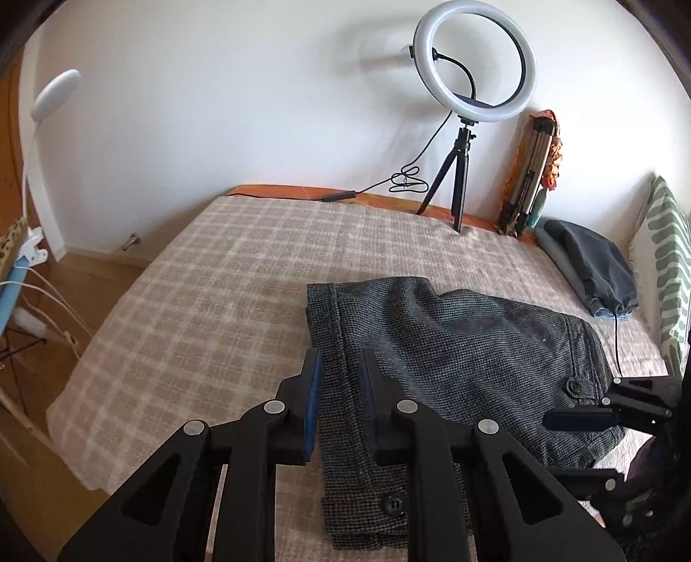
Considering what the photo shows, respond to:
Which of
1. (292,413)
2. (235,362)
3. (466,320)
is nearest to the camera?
(292,413)

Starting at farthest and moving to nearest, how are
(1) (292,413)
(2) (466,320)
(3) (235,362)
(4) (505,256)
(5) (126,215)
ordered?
(5) (126,215) > (4) (505,256) > (2) (466,320) > (3) (235,362) > (1) (292,413)

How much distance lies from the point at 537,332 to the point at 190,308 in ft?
1.408

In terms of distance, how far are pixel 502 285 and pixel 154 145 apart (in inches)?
34.37

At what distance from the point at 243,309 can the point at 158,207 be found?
25.22 inches

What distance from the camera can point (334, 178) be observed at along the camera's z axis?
1.871ft

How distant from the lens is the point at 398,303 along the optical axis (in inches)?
10.96

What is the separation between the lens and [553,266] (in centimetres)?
45.8

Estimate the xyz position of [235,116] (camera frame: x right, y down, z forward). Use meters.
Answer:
(-0.239, -0.387, 0.482)

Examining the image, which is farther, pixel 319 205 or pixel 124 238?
pixel 124 238

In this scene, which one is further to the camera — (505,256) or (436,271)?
(505,256)

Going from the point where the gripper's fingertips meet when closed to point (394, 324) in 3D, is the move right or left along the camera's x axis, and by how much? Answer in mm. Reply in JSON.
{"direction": "right", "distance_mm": 54}

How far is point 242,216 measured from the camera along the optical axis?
1.496 ft

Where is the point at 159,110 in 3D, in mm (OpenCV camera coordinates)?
(-470, -458, 456)

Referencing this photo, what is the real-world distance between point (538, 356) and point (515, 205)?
40.2 cm

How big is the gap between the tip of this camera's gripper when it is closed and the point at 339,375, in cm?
9.2

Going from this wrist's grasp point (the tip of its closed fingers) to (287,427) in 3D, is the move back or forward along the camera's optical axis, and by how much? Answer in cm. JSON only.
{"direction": "back", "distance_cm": 5.8}

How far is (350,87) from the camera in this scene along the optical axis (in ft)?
1.416

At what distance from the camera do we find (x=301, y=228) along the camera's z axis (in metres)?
0.432

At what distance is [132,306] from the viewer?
0.274 meters

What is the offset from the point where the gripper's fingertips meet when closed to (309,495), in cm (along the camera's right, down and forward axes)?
(-2.3, 12.1, 2.4)

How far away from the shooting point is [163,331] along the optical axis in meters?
0.253

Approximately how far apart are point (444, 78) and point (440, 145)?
156 millimetres

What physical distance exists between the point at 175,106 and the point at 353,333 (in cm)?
68.4

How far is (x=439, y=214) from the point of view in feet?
1.785

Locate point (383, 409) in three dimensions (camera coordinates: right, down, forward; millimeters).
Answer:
(13, 38, 77)

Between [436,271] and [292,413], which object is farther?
[436,271]
